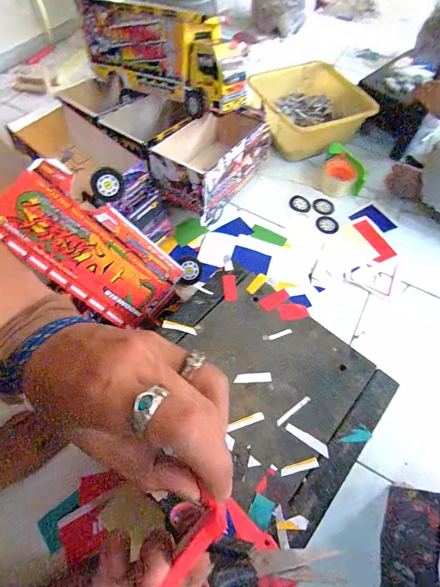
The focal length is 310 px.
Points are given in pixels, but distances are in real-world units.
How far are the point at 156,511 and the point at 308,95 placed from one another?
105.8cm

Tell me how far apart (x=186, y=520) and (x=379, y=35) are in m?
2.022

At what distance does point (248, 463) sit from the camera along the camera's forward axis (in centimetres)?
33.0

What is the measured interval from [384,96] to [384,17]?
1251 millimetres

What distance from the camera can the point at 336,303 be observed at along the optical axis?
65.6cm

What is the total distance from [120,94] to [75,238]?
0.468 meters

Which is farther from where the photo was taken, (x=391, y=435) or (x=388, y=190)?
(x=388, y=190)

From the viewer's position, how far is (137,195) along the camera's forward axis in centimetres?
59.3

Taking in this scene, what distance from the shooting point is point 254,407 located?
357 millimetres

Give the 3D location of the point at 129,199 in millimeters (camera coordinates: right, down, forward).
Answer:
(-172, -179, 586)

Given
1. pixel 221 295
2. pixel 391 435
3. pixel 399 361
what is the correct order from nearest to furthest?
pixel 221 295 → pixel 391 435 → pixel 399 361

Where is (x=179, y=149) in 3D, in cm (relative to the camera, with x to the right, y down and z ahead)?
(-8.7, -30.5, 65.3)

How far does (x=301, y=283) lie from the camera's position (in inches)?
26.64

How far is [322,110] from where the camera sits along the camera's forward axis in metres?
0.875

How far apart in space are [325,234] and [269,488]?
583 mm

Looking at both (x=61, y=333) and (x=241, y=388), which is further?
(x=241, y=388)

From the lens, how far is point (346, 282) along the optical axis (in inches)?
26.74

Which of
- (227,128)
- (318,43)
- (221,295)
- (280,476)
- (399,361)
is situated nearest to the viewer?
(280,476)

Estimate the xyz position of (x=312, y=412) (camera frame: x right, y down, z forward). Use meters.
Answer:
(0.107, 0.137, 0.356)

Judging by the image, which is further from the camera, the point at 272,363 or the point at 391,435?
the point at 391,435

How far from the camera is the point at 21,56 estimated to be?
1037 mm

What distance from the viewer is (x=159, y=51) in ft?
1.946

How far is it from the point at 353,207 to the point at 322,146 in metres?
0.203
